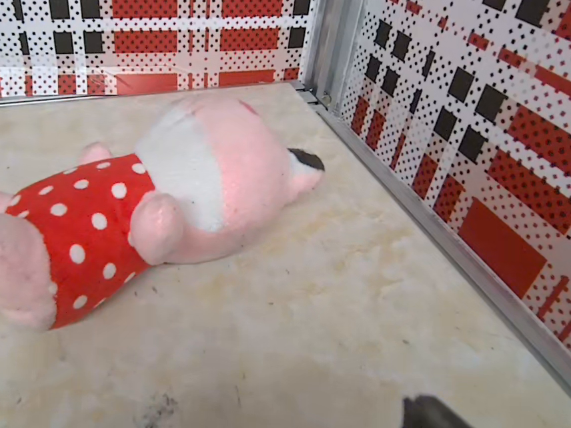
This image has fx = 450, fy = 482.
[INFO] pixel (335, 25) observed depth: 0.492 metres
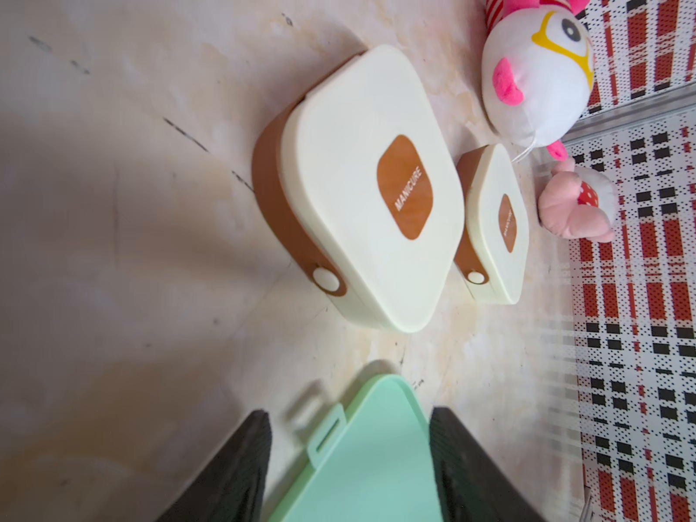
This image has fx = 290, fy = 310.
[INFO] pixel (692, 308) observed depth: 0.542 metres
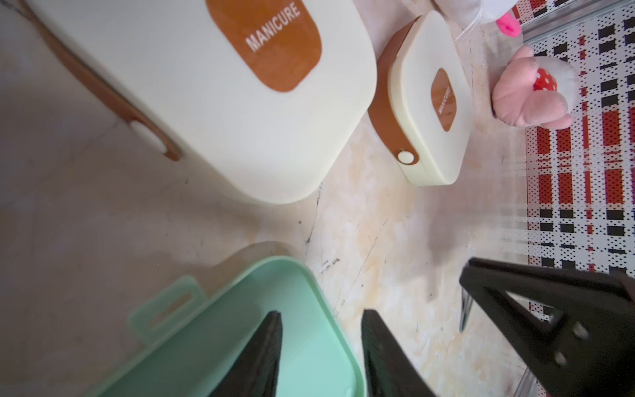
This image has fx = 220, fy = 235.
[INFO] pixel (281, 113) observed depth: 0.082 metres
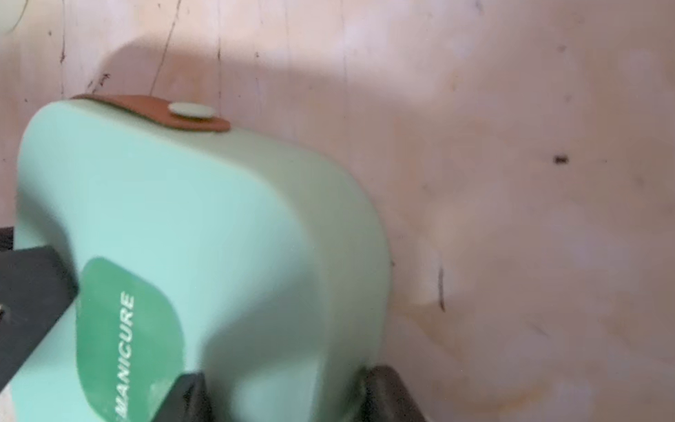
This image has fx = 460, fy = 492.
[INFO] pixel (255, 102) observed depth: 0.116 metres
